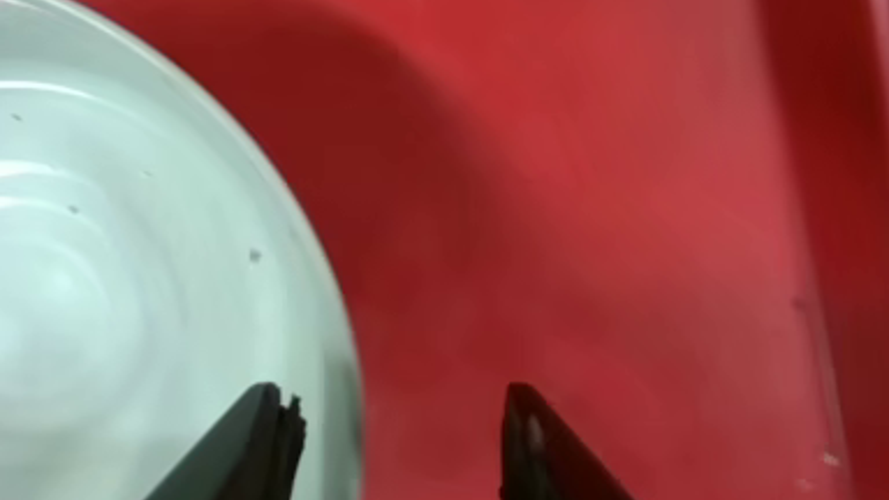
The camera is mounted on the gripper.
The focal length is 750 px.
**After a pan to centre the red tray @ [630, 40] that stops halfway, on which side of centre does the red tray @ [630, 40] remain, right or left?**
right

**Which half of the photo could be discarded by mistake without losing the part of the red tray @ [630, 40], right or left?**
left

